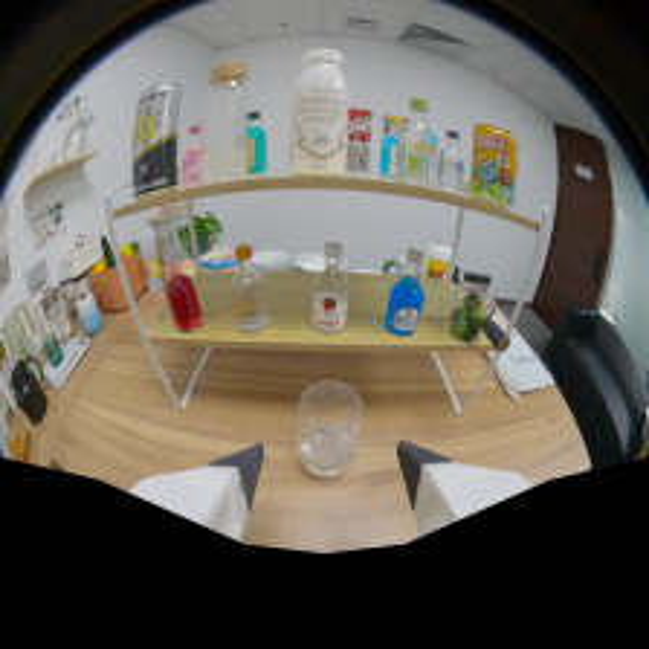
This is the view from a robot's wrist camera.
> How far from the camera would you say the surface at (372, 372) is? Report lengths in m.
0.46 meters
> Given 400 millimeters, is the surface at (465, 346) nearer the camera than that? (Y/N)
Y
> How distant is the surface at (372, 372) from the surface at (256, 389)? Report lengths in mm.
212 millimeters
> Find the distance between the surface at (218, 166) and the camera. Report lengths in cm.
18 centimeters
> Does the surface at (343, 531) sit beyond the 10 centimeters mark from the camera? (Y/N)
Y
